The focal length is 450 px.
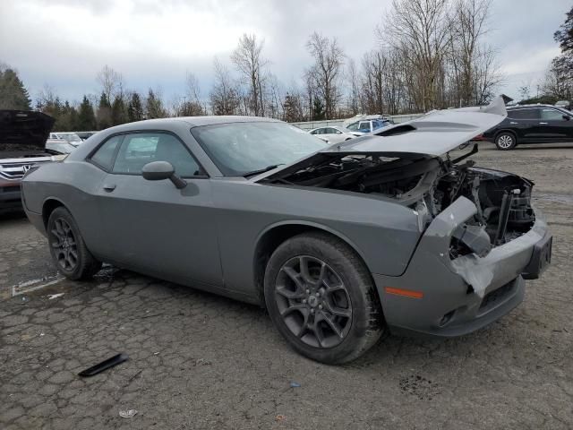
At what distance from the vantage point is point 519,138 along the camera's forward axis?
16.5 metres

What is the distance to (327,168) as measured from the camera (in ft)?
11.1

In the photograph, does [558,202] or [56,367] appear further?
[558,202]

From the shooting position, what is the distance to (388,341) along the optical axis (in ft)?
9.77

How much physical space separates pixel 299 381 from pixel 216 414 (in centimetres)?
51

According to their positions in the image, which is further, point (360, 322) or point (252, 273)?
point (252, 273)

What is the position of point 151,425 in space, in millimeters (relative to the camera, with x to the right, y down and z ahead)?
(-669, 1047, 2238)

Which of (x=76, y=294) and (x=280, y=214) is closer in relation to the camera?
(x=280, y=214)

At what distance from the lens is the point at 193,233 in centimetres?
322

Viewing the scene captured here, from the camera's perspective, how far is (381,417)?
86.8 inches

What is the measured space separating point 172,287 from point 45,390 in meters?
1.63

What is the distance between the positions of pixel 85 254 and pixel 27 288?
2.44 ft

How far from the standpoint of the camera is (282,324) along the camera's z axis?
2.86 m

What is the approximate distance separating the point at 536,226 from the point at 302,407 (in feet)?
6.32

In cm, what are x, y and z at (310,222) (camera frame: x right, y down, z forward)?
(14, 4, 263)

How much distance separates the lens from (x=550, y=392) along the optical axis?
2.31 meters

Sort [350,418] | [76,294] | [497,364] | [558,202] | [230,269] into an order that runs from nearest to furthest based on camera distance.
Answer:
1. [350,418]
2. [497,364]
3. [230,269]
4. [76,294]
5. [558,202]

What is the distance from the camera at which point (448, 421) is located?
214cm

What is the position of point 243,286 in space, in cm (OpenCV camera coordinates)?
(-29, 48, 306)

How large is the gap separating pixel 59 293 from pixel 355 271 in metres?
3.09

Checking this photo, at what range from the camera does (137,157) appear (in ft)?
12.6

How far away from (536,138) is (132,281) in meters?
16.1

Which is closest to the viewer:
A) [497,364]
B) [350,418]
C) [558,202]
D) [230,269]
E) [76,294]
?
[350,418]
